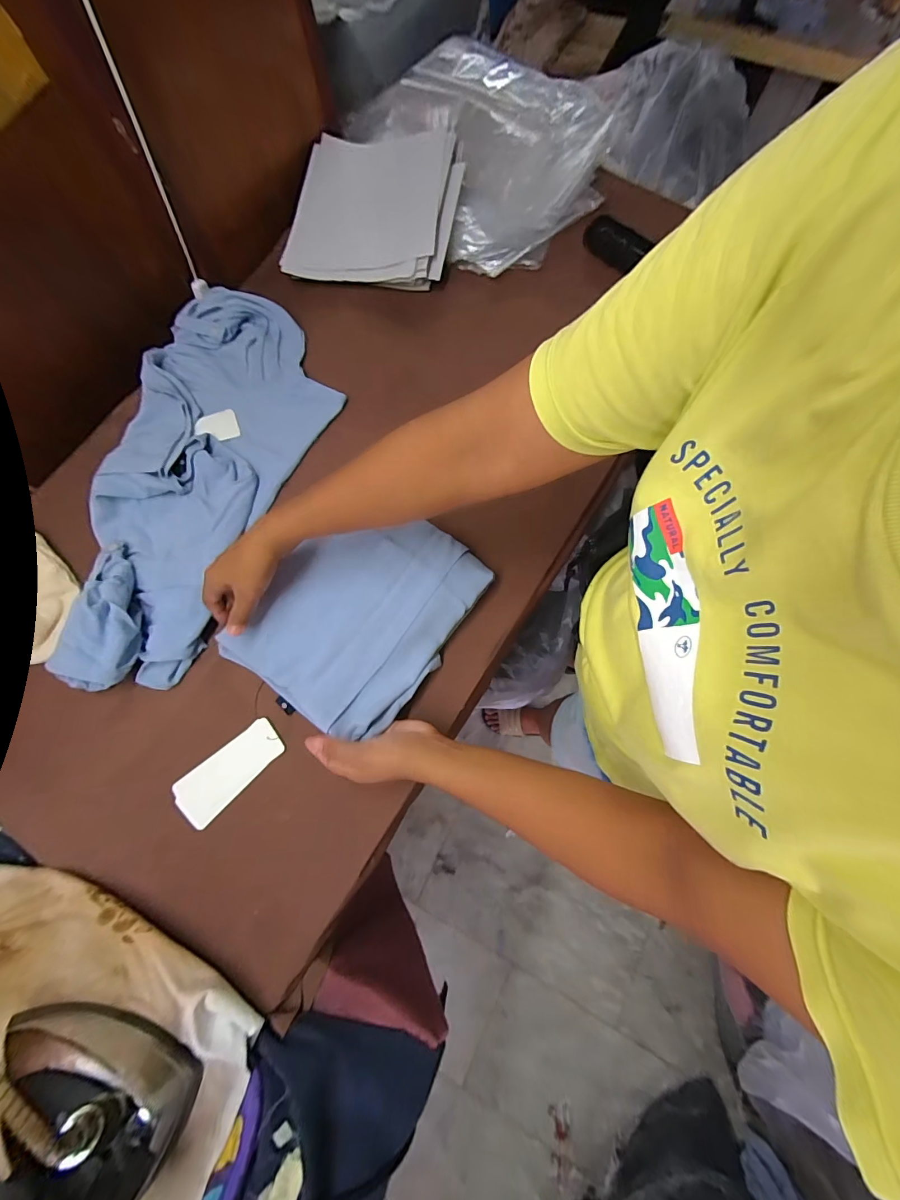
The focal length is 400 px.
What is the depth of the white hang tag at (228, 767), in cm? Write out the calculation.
Edges: (181, 813), (279, 736)
Actual size ~ 14.1 cm
Size in pixels = sqrt((279 - 181)**2 + (813 - 736)**2) = 125 px
Depth = focal length * actual size / size in pixels = 400 * 14.1 / 125 = 45.1 cm
